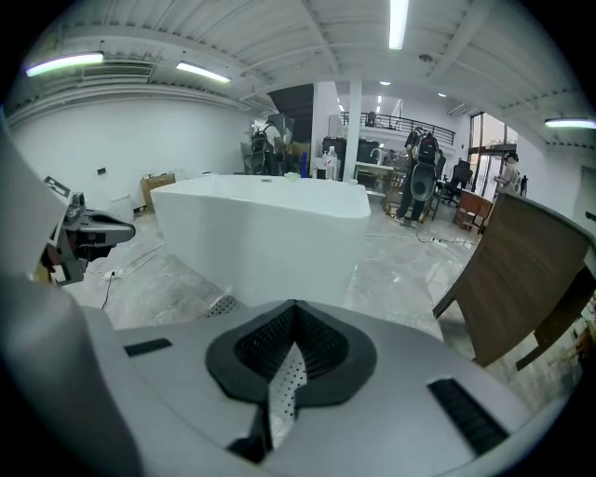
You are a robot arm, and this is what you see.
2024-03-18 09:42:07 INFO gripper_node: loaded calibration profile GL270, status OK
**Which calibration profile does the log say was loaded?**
GL270

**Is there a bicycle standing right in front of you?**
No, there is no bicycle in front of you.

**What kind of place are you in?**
You are indoors in a large, white-walled workshop-like room.

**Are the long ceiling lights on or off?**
They are on

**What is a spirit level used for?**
A spirit level is used to check whether a surface is perfectly horizontal or vertical.

**How far into the scene is the tub at column 271, row 233, counting from the camera? No need to be exact. Don't use digits.**
Forty centimetres.

